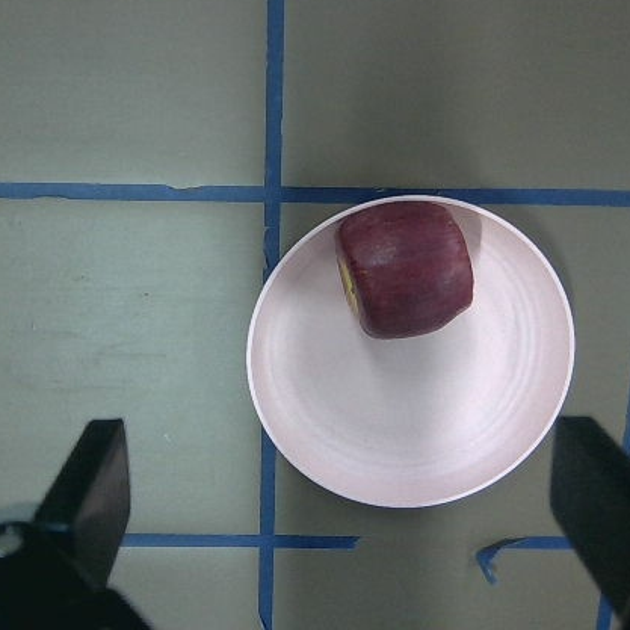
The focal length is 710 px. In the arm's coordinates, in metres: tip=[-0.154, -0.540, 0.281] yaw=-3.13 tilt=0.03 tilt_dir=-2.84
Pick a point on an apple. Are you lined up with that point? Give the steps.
Apple: pixel (401, 251)
Where the gripper would land: (306, 245)
Offset right in the image ≈ 0.047 m
Offset up in the image ≈ 0.004 m
Image right, in the arm's axes = (cos(yaw), sin(yaw)) = (cos(-3.13), sin(-3.13)) = (-1.000, -0.012)
Image up, in the arm's axes = (-sin(yaw), cos(yaw)) = (0.012, -1.000)
Move = offset right * image right + offset up * image up = 0.047 * (-1.000, -0.012) + 0.004 * (0.012, -1.000) = (-0.047, -0.005) m
New position = tip + move = (-0.154, -0.540) + (-0.047, -0.005) = (-0.201, -0.545) m
Distance to move = sqrt((-0.047)^2 + (-0.005)^2) = 0.047 m
Lined up (within 0.02 m)? 0.047 >= 0.02, so no
